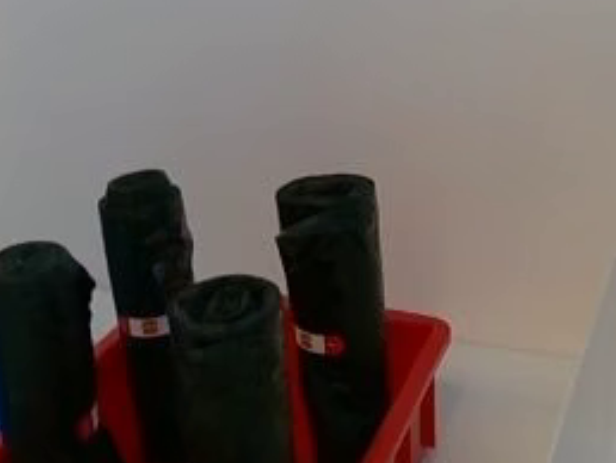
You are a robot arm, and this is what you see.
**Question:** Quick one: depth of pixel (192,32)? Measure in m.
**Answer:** 0.611 m.

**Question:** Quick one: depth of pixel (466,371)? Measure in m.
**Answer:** 0.599 m.

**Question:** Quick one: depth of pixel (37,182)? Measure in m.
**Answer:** 0.708 m.

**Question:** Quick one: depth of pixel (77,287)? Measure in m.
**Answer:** 0.388 m.

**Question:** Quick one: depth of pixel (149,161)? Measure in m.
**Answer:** 0.663 m.

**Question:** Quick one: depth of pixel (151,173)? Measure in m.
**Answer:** 0.482 m.

